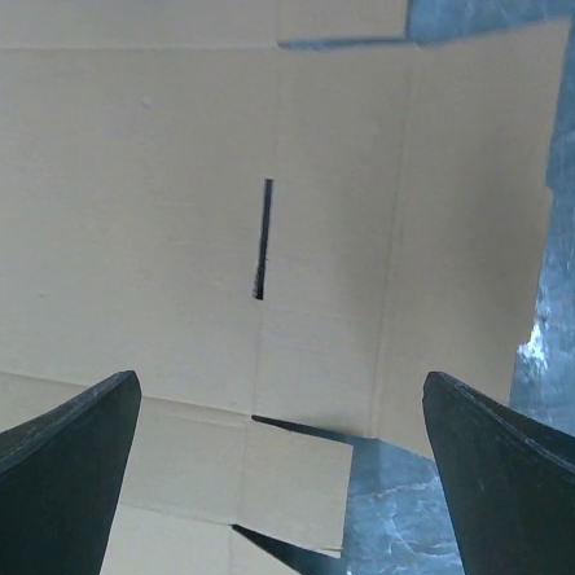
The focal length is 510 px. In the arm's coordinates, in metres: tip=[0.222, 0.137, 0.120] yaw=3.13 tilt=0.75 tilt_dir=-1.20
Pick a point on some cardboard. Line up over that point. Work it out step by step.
Cardboard: pixel (77, 152)
Going straight down, the gripper lands at: (353, 315)
Offset right in the image ≈ -0.156 m
Offset up in the image ≈ 0.085 m
Image right, in the arm's axes = (cos(yaw), sin(yaw)) = (cos(3.13), sin(3.13)) = (-1.000, 0.012)
Image up, in the arm's axes = (-sin(yaw), cos(yaw)) = (-0.012, -1.000)
Move = offset right × image right + offset up × image up = -0.156 × (-1.000, 0.012) + 0.085 × (-0.012, -1.000) = (0.155, -0.087) m
New position = tip + move = (0.222, 0.137) + (0.155, -0.087) = (0.377, 0.050) m
Distance to move = √(0.155² + (-0.087)²) = 0.178 m
Already lined up (within 0.02 m)? 0.178 ≥ 0.02, so no
